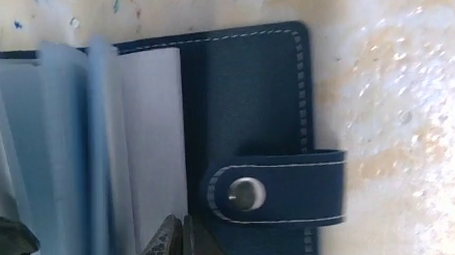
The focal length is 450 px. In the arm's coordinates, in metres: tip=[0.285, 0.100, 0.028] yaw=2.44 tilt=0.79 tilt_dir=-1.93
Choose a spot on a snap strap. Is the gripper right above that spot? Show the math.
Snap strap: pixel (280, 191)
Spot straight below the gripper: (200, 211)
Offset right in the picture ≈ 0.030 m
Offset up in the picture ≈ 0.012 m
Picture right, in the arm's axes = (cos(yaw), sin(yaw)) = (cos(2.44), sin(2.44)) = (-0.764, 0.645)
Picture up, in the arm's axes = (-sin(yaw), cos(yaw)) = (-0.645, -0.764)
Move = offset right × picture right + offset up × picture up = 0.030 × (-0.764, 0.645) + 0.012 × (-0.645, -0.764) = (-0.031, 0.010) m
New position = tip + move = (0.285, 0.100) + (-0.031, 0.010) = (0.254, 0.110) m
Length of the move = √((-0.031)² + 0.010²) = 0.033 m
Lined up (within 0.02 m)? 0.033 ≥ 0.02, so no
